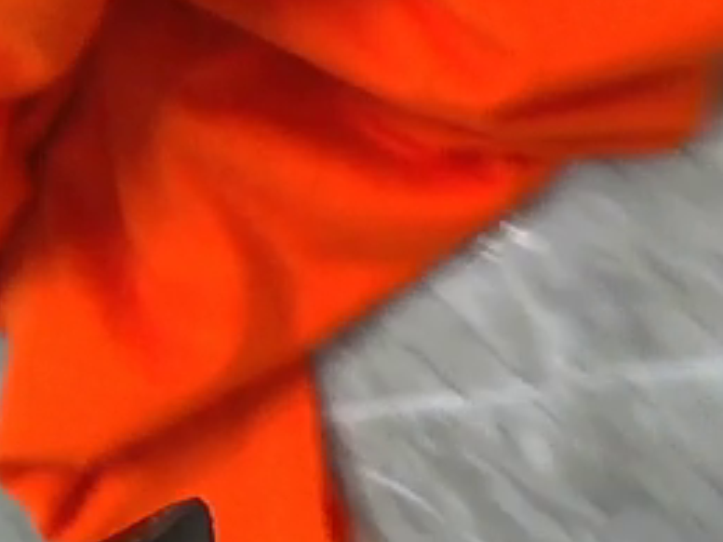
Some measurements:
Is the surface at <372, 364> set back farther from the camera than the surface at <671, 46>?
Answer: Yes.
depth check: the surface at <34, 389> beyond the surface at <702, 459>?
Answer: Yes.
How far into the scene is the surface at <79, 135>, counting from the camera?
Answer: 8.9 inches.
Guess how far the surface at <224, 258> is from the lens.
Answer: 8.5 inches.
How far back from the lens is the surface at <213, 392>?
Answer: 8.8 inches.
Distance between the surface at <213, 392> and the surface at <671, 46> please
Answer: 4.3 inches.
